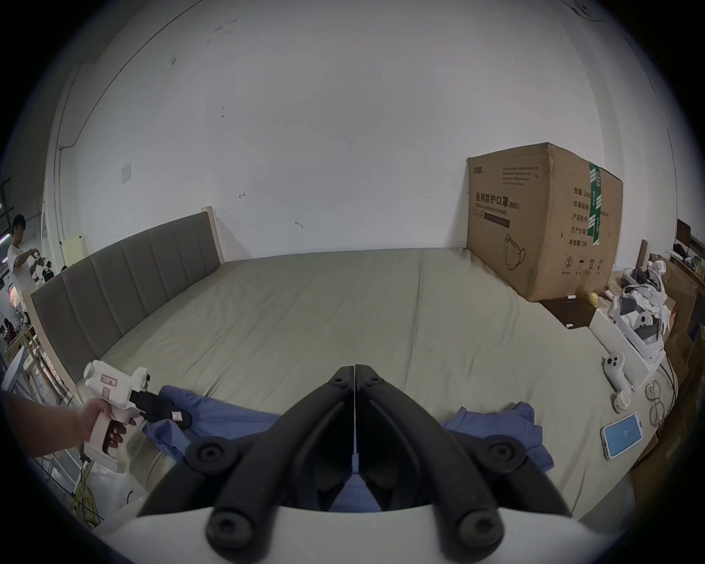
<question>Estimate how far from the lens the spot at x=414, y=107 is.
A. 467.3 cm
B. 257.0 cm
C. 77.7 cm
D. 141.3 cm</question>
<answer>C</answer>
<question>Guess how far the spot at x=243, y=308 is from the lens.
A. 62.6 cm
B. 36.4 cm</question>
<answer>A</answer>
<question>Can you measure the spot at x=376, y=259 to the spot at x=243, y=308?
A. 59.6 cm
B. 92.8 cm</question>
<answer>A</answer>
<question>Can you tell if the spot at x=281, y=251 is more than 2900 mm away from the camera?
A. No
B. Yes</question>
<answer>A</answer>
